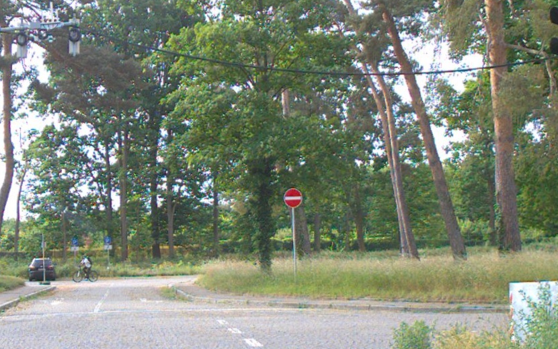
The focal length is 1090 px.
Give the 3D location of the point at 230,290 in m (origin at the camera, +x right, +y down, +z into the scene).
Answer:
(-1.73, 4.02, 39.35)

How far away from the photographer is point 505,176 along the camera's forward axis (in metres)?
34.4

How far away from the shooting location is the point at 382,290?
31.8m

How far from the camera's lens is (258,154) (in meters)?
37.0

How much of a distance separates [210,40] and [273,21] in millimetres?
2787

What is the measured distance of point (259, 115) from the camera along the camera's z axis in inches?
1497

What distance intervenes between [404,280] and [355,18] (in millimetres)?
14019

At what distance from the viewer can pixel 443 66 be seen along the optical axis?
106 feet

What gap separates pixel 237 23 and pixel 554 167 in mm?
12564

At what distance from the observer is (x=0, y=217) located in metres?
54.8

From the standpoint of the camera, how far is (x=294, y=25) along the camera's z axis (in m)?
39.3

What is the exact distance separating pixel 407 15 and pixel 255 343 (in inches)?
888

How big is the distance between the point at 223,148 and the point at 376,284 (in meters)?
11.0

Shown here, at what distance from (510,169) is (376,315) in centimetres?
1040

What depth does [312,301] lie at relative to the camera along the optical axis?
1266 inches

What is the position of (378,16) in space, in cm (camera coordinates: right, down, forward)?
(349, -536, 3994)

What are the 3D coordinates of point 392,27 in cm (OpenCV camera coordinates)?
(404, -505, 4036)

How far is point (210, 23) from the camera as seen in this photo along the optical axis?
135 ft
